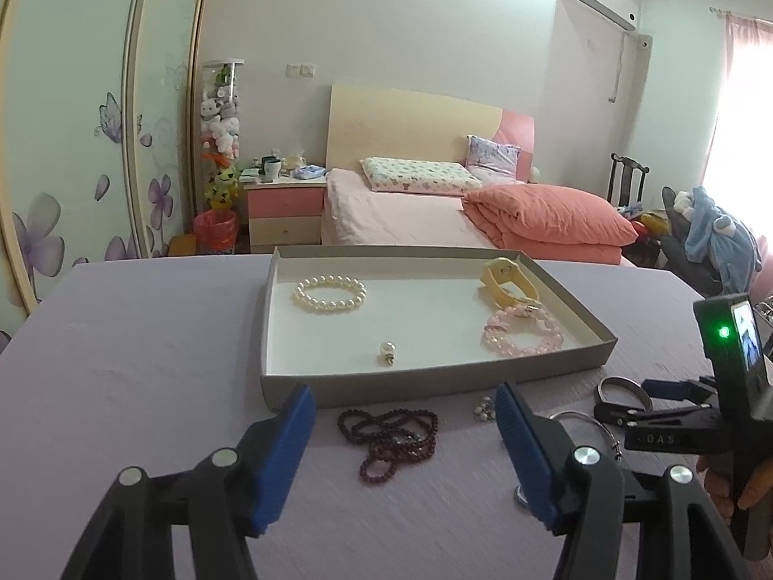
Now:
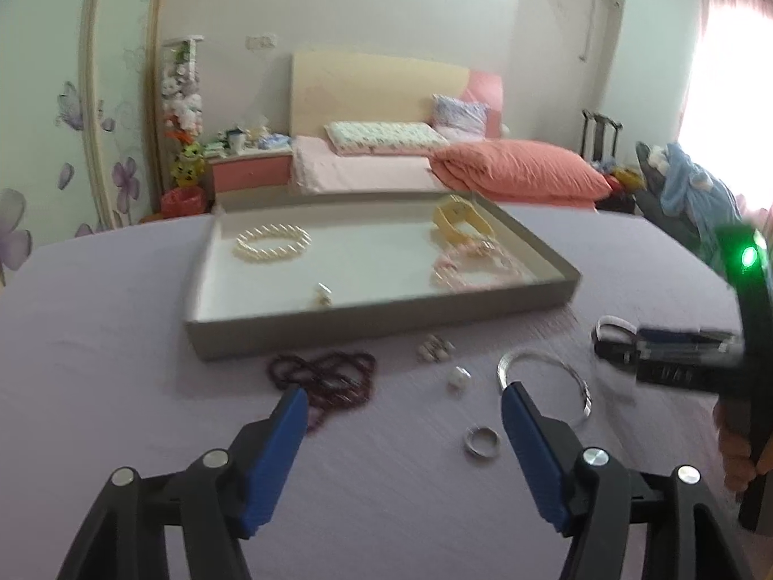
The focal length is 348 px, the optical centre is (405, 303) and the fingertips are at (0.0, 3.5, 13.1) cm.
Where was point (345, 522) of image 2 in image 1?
[414, 563]
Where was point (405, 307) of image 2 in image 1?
[464, 370]
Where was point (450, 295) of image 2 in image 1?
[504, 360]
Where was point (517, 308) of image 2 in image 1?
[560, 370]
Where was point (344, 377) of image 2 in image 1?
[410, 433]
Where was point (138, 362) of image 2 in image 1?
[203, 405]
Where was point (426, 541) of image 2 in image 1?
[483, 578]
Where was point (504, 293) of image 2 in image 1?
[550, 357]
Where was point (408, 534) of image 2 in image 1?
[468, 573]
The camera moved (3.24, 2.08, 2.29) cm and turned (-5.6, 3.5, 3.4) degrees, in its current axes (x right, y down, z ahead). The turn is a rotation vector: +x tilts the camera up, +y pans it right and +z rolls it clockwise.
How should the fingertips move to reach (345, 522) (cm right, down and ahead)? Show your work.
Match in image 1: (414, 563)
Lens distortion: too large to triangulate
Depth ≈ 14.3 cm
Right of the camera ≈ -2.9 cm
Down from the camera ≈ 10.6 cm
From the fingertips = (right, down, depth) - fingertips = (-2.9, 10.6, 14.3) - (0.0, 3.5, 13.1) = (-2.9, 7.1, 1.2) cm
Would the fingertips close on that exact spot? no
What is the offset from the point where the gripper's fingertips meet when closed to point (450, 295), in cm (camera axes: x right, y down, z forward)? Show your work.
Match in image 1: (504, 360)
Lens distortion: too large to triangulate
Depth ≈ 24.6 cm
Right of the camera = (x - centre x) · depth / focal length = (450 - 405) · 24.6 / 348 = 3.2 cm
Down from the camera = (y - centre y) · depth / focal length = (295 - 303) · 24.6 / 348 = -0.6 cm
From the fingertips = (right, down, depth) - fingertips = (3.2, -0.6, 24.6) - (0.0, 3.5, 13.1) = (3.2, -4.1, 11.5) cm
Would the fingertips close on that exact spot? no
